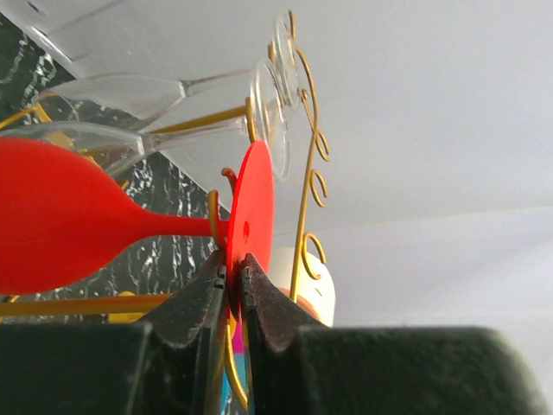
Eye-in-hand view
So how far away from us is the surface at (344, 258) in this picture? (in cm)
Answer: about 103.6 cm
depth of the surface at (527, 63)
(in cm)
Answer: about 55.5 cm
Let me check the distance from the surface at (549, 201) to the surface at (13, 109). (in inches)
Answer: about 42.3 in
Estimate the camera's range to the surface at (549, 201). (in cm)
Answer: about 92.3 cm
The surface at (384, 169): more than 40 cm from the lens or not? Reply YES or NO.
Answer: YES
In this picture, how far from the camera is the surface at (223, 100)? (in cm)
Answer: about 59.7 cm
